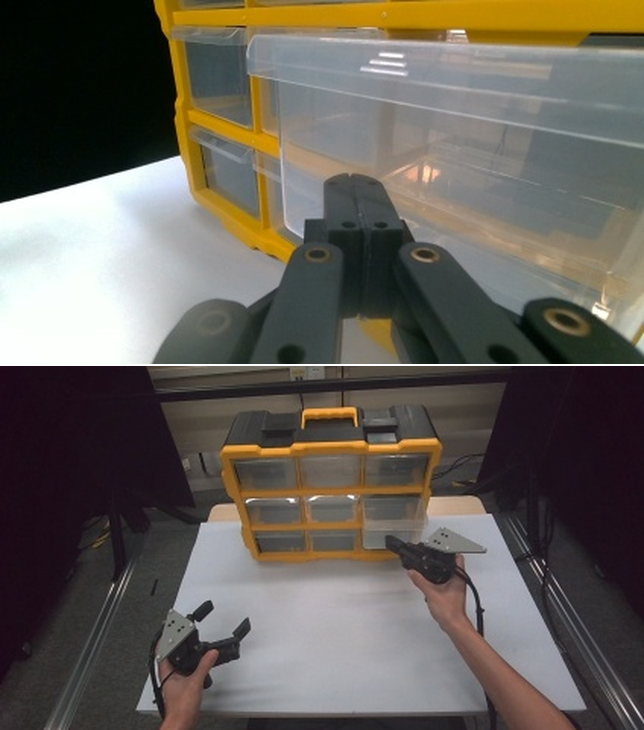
The estimated depth of the spot at pixel 235,250 from the camera is 0.32 m.
The estimated depth of the spot at pixel 335,257 from the camera is 0.07 m.
The estimated depth of the spot at pixel 387,346 from the camera is 0.22 m.
The estimated depth of the spot at pixel 231,83 from the camera is 0.29 m.
The estimated depth of the spot at pixel 156,280 from the camera is 0.29 m.
The estimated depth of the spot at pixel 299,77 from the camera is 0.13 m.
The segment joining the spot at pixel 235,250 and the spot at pixel 401,286 has a length of 0.28 m.
The camera is separated from the spot at pixel 401,286 by 0.07 m.
